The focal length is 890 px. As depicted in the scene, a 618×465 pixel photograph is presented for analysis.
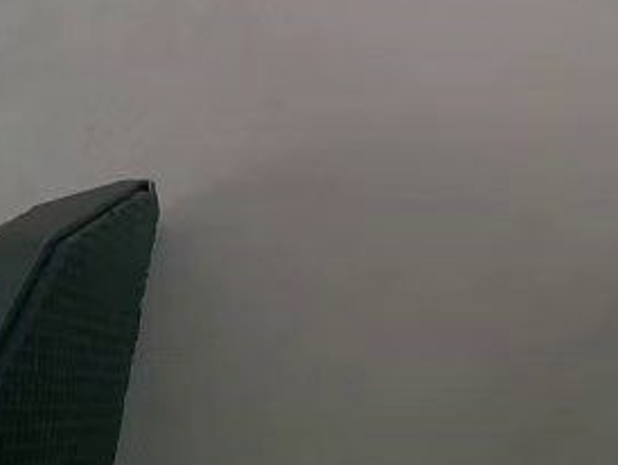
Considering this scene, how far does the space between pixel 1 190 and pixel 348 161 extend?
0.042 meters

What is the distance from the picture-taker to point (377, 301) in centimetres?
10.3

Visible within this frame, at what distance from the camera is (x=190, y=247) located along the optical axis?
107 mm

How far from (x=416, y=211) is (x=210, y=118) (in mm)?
29

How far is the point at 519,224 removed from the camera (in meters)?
0.107

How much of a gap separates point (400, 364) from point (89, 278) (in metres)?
0.036

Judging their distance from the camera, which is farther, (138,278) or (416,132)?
(416,132)

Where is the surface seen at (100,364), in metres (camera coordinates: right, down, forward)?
(-0.019, 0.012, 0.083)

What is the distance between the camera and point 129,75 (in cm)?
11.8

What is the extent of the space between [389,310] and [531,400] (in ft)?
0.061

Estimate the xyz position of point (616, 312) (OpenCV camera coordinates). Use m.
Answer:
(0.036, 0.009, 0.102)

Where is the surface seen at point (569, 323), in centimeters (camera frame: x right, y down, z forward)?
(3.0, 1.0, 10.1)

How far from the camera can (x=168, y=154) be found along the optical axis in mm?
112

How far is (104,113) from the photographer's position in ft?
0.378

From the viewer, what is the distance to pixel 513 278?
0.104 metres

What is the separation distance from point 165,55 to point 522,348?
60 mm

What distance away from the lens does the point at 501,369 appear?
0.099 m

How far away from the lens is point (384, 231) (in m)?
0.107
